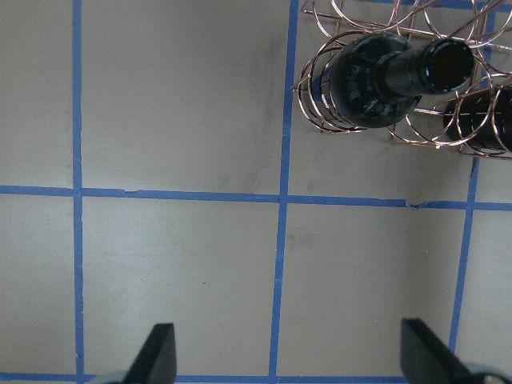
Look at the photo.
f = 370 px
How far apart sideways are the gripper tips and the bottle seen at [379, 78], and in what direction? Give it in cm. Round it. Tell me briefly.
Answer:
Something like 7 centimetres right.
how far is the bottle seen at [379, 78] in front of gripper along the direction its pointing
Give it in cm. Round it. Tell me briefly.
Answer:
10 centimetres along the approach axis.
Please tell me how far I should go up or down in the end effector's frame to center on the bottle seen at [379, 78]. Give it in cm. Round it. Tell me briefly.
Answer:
You need 13 centimetres up.
